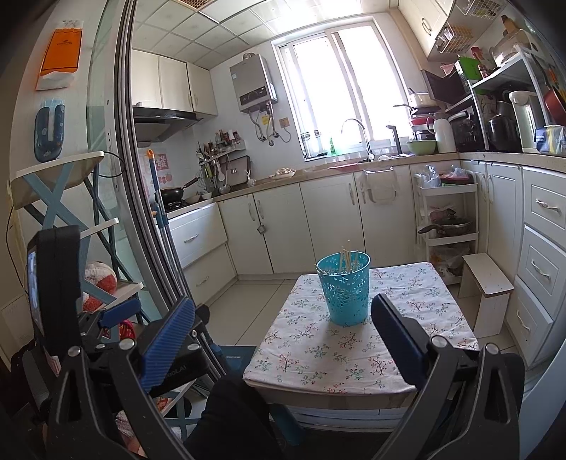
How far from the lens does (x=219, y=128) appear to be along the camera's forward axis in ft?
6.650

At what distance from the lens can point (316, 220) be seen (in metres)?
1.480

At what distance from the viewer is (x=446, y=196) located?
3.483 feet

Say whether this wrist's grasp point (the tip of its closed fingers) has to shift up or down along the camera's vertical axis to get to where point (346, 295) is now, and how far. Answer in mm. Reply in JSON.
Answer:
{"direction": "down", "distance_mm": 96}

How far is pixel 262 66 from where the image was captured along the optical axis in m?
1.530

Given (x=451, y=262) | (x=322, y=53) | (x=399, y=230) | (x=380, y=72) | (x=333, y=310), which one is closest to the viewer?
(x=333, y=310)

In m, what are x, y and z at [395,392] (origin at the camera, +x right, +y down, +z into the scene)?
(0.197, 0.272, 0.271)

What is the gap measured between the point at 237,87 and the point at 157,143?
942 mm

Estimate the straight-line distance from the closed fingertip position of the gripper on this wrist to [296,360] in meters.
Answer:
0.383

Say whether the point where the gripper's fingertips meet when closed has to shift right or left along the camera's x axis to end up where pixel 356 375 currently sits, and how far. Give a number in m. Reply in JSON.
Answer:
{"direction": "right", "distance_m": 0.141}

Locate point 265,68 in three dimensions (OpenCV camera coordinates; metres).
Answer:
(-0.162, -1.584, 1.591)

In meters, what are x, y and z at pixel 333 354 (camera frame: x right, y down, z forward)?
(0.111, 0.258, 0.422)

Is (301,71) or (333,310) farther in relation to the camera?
(301,71)

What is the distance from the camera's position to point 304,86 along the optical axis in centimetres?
168.6

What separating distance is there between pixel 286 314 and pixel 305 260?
39.99 inches

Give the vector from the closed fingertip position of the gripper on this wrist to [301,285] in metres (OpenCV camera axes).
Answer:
(0.063, 0.134, 0.624)

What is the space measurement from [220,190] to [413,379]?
7.068 feet

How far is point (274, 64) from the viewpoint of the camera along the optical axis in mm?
1627

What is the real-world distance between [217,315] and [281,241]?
730 mm

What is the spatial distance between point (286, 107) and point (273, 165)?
0.590 metres

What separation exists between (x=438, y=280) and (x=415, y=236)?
824mm

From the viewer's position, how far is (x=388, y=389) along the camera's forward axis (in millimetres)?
283

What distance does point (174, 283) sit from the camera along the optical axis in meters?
0.590

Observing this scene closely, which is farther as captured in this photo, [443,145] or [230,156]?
[230,156]

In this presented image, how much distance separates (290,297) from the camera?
2.291 feet

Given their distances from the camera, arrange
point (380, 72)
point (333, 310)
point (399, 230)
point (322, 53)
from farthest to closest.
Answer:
point (322, 53)
point (380, 72)
point (399, 230)
point (333, 310)

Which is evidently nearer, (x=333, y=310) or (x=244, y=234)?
(x=333, y=310)
